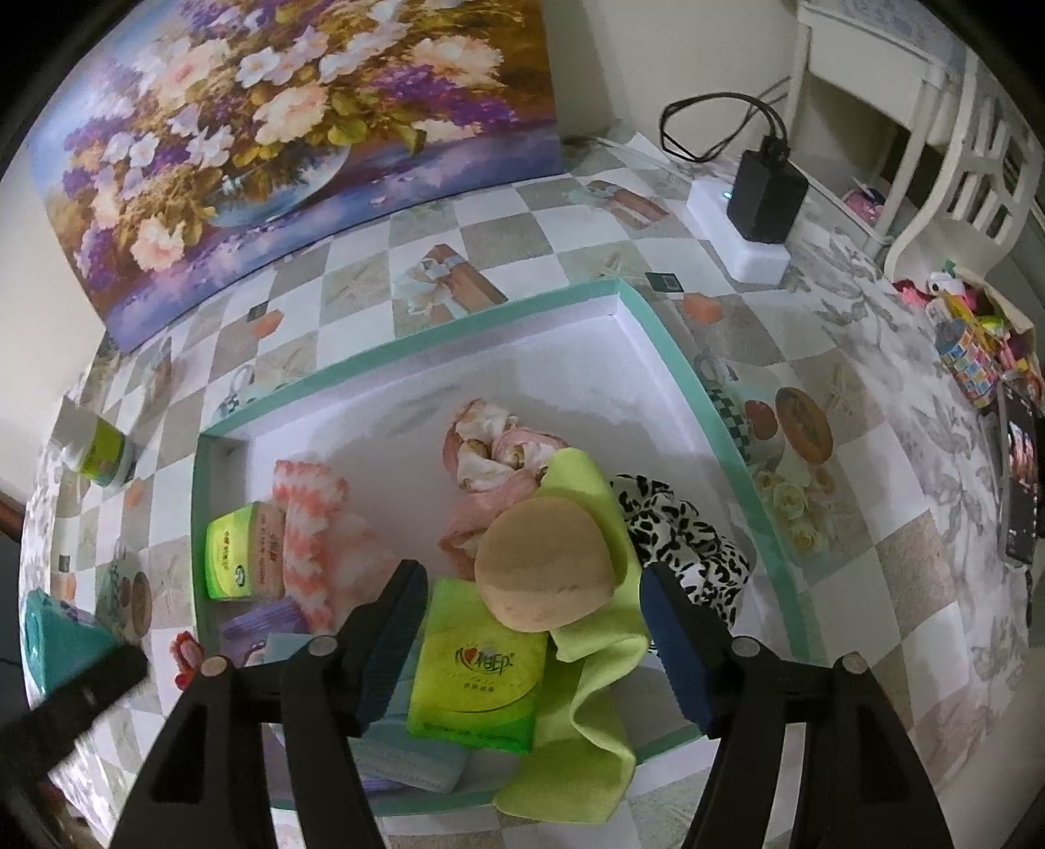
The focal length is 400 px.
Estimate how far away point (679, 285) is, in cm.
25.5
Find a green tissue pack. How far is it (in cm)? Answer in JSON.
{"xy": [477, 680], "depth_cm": 12.9}
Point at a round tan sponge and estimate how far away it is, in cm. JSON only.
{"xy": [546, 575], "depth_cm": 13.5}
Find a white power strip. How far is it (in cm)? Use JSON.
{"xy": [754, 260], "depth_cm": 24.1}
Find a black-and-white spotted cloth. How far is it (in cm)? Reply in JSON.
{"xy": [680, 523], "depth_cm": 15.5}
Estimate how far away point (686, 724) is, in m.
0.148
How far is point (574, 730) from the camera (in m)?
0.141
